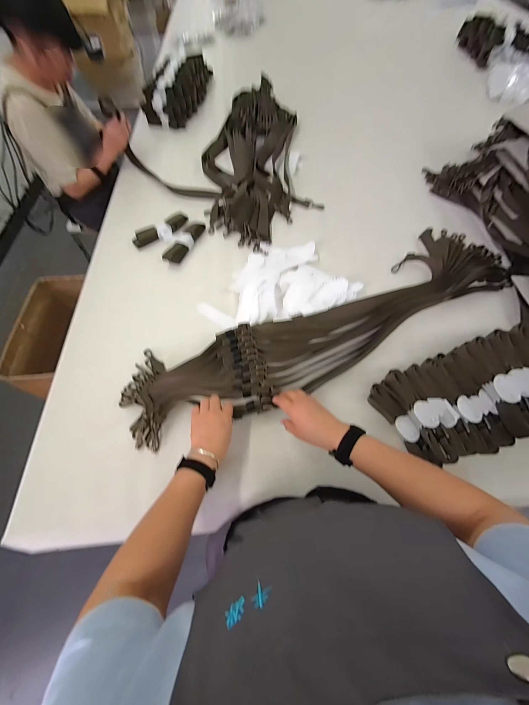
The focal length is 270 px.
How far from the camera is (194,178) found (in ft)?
3.495

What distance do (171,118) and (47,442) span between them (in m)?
1.428

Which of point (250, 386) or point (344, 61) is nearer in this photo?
point (250, 386)

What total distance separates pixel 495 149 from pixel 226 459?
4.014 ft

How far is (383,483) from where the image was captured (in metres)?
0.390

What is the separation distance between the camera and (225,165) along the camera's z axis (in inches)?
43.68

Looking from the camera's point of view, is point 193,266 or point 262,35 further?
point 262,35

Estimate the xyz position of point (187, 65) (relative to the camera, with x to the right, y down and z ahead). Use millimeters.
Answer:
(-378, -1401, 1325)

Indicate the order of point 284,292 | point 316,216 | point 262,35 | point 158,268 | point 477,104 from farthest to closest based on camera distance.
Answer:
point 262,35 → point 477,104 → point 316,216 → point 158,268 → point 284,292

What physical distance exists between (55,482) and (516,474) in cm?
95.0

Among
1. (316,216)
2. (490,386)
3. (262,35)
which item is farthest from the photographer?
(262,35)

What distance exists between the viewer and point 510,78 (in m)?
1.279

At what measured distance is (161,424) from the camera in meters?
0.596

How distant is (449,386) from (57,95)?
152.8 centimetres

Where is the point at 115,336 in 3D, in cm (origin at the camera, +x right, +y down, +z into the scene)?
(-39.8, -4.3, 72.6)

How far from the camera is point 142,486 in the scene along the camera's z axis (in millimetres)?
565

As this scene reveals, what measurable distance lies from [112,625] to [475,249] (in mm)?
1114

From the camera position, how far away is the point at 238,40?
1853 millimetres

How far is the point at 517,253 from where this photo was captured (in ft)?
2.600

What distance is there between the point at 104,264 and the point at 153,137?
819 mm

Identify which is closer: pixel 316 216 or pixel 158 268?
pixel 158 268

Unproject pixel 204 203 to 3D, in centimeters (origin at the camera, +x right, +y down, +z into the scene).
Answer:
(-21.6, -54.1, 98.6)

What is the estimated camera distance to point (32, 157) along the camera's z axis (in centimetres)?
97.4
